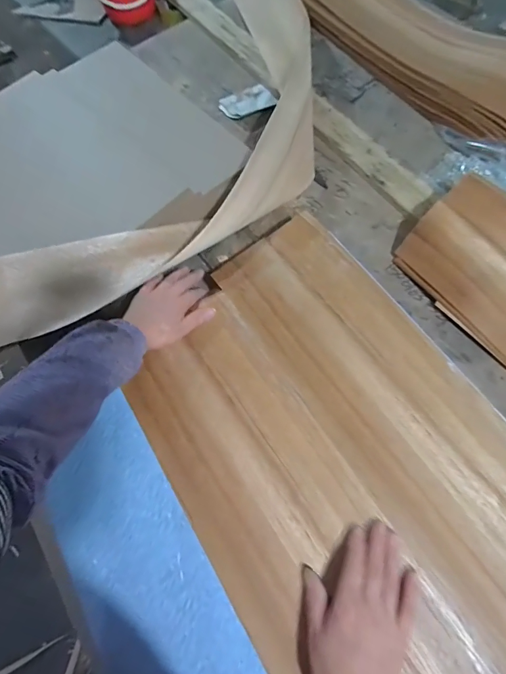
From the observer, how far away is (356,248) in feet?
2.247

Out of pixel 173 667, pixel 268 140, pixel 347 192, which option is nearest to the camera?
pixel 173 667

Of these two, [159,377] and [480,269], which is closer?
[159,377]

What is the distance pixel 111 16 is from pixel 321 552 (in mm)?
1435

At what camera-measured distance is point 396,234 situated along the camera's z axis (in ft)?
2.262

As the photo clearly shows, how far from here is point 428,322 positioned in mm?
612

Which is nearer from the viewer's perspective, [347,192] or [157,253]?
[157,253]

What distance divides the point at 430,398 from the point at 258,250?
1.103ft

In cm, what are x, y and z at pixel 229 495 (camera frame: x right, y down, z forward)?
(-2.9, 19.8, 45.9)

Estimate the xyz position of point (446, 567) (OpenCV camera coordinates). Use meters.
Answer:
(0.216, 0.257, 0.412)

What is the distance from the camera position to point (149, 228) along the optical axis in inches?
24.19

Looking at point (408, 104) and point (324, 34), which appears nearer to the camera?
point (408, 104)

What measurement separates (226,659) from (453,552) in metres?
0.274

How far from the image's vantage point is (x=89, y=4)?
1.161 metres

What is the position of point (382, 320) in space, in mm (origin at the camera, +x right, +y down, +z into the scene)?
(185, -23, 527)

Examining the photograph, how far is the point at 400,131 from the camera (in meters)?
0.783

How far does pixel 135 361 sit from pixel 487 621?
0.483 meters

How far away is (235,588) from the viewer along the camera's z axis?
1.370ft

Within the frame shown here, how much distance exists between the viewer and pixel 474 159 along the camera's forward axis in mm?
710

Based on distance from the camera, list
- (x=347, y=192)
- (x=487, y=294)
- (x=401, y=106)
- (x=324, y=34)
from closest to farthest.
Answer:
(x=487, y=294) < (x=347, y=192) < (x=401, y=106) < (x=324, y=34)

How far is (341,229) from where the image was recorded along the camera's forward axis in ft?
2.307

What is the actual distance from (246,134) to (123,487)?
763mm

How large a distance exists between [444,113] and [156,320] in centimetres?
77.3
